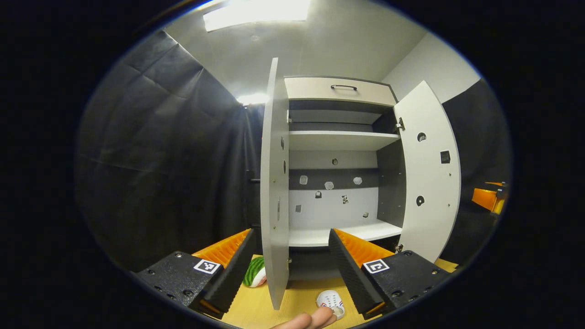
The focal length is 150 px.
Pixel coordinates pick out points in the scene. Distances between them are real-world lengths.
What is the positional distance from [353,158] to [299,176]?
1.047 feet

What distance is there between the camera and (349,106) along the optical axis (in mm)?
561

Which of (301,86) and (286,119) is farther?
(301,86)

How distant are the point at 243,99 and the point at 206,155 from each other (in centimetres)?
76.3

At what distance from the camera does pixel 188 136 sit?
553 millimetres

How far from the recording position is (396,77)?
1367mm

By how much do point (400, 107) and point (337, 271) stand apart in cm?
81.4

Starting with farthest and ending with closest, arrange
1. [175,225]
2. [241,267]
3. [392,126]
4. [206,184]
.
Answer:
[206,184] → [392,126] → [175,225] → [241,267]

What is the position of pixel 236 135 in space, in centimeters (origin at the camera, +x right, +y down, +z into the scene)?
(-42.6, -26.8, 104.6)

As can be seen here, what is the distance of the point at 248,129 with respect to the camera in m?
1.111

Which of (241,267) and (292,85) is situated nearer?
(241,267)

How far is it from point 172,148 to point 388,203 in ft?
3.363

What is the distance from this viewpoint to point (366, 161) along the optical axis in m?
0.742

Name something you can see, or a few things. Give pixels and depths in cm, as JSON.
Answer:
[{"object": "open shoe cabinet", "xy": [338, 136], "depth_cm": 54.5}]

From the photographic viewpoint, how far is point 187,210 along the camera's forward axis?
0.517m

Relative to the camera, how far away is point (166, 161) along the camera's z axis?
42.7cm

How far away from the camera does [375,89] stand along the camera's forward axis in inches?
19.81

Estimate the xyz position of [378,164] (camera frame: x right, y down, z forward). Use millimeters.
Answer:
(481, -14, 718)
